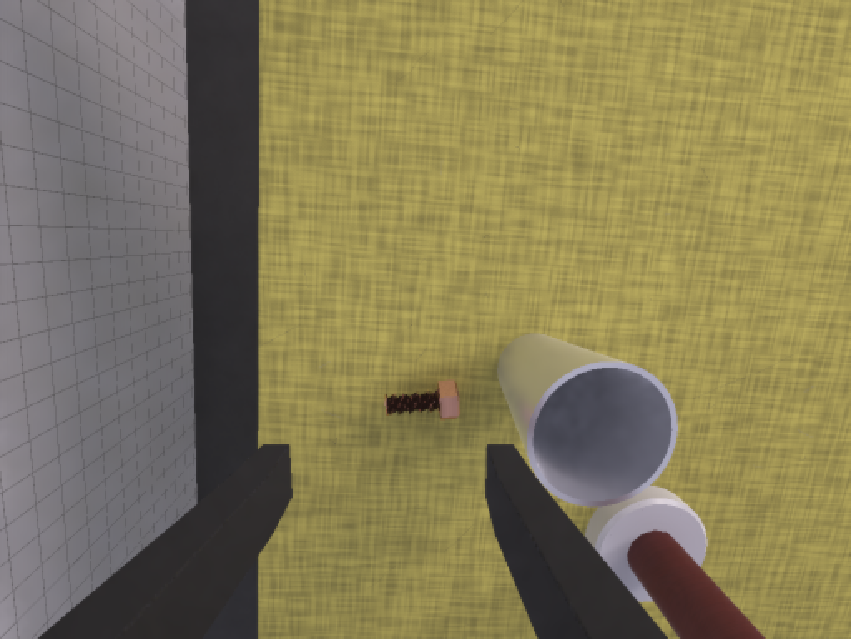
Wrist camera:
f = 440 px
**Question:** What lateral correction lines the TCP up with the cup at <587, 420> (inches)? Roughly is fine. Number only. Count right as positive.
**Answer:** 4

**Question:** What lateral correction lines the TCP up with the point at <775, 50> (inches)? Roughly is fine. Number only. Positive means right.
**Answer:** 10

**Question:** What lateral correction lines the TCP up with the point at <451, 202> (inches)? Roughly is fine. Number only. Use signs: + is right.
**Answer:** 1

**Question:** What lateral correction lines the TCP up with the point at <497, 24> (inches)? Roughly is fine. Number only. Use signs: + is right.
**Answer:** 2

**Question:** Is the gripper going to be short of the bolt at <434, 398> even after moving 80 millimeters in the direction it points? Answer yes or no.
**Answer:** Yes.

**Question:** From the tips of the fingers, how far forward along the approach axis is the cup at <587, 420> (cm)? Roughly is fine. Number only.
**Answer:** 14

